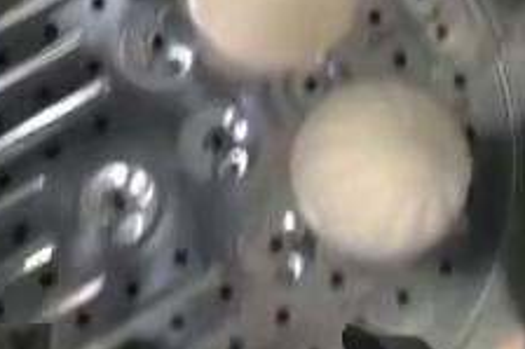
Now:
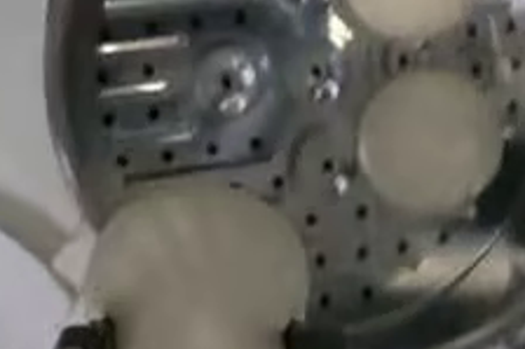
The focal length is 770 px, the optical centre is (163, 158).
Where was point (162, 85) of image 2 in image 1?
[44, 242]
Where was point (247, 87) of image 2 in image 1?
[142, 200]
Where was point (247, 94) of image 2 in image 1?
[146, 208]
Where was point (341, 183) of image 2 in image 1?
[295, 262]
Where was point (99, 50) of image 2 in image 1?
out of view
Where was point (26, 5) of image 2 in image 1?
out of view
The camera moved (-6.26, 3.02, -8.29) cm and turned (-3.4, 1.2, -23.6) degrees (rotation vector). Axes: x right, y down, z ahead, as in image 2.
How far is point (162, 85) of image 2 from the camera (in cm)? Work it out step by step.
In image 1: (44, 242)
Lens distortion: small
Without the rotation = (44, 242) rotated by (3.4, -1.2, 23.6) degrees = (14, 140)
Shift in x = 14 - 162 = -148 px
Pixels from centre = 14 - 163 = -149 px
Depth = (focal length * move right - pixels from centre * move ahead) / shift = (770 * (-6.26) - (-149) * (-8.29)) / (-148) = (-4820.2 - 1235.21) / (-148) = -6055.41 / (-148) = 40.9 cm
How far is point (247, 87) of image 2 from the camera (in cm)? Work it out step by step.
In image 1: (142, 200)
Lens distortion: small
Without the rotation = (142, 200) rotated by (3.4, -1.2, 23.6) degrees = (121, 140)
Shift in x = 121 - 247 = -126 px
Pixels from centre = 121 - 163 = -42 px
Depth = (focal length * move right - pixels from centre * move ahead) / shift = (770 * (-6.26) - (-42) * (-8.29)) / (-126) = (-4820.2 - 348.18) / (-126) = -5168.38 / (-126) = 41.0 cm
